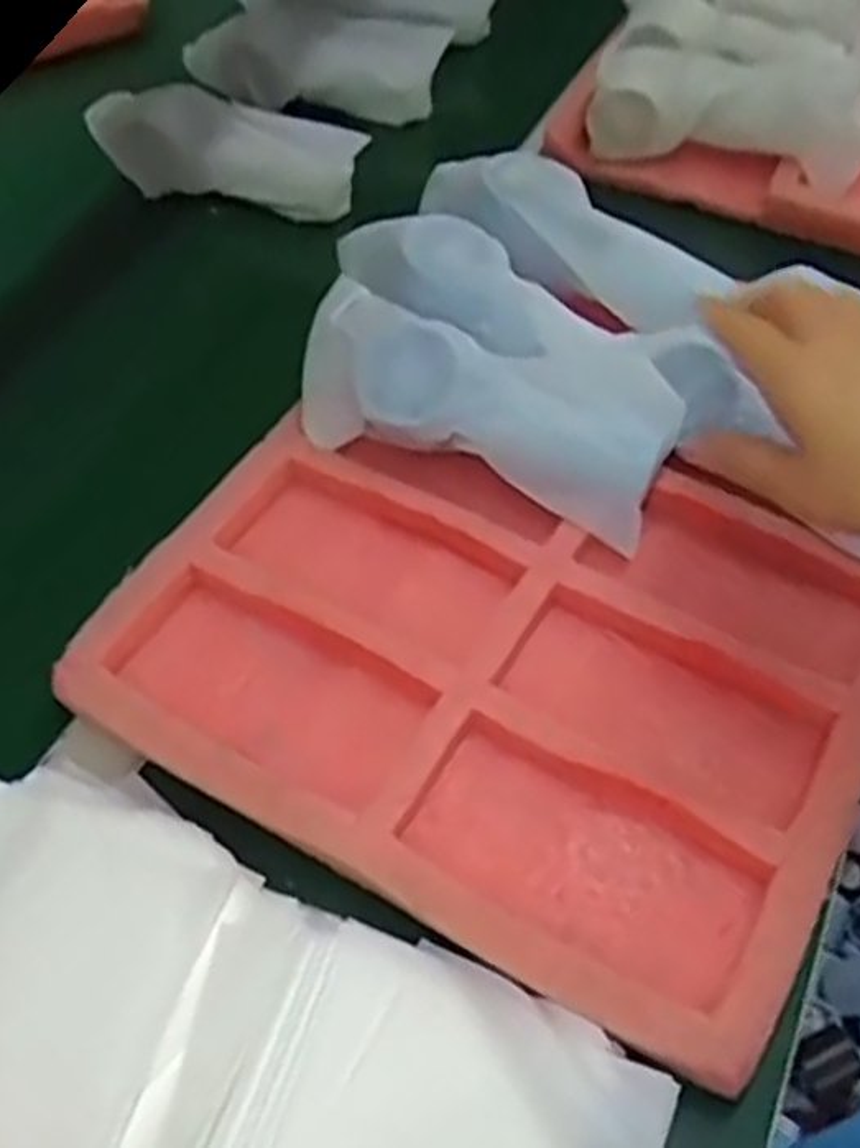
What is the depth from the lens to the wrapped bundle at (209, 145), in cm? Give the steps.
Opposite edges: (84, 121), (355, 165)
Actual size across the view ≈ 18.4 cm
Size in pixels = sqrt((355 - 84)^2 + (165 - 121)^2) = 275 px
Focal length ≈ 1090 px
Distance = focal length * actual size / size in pixels = 1090 * 18.4 / 275 = 72.9 cm
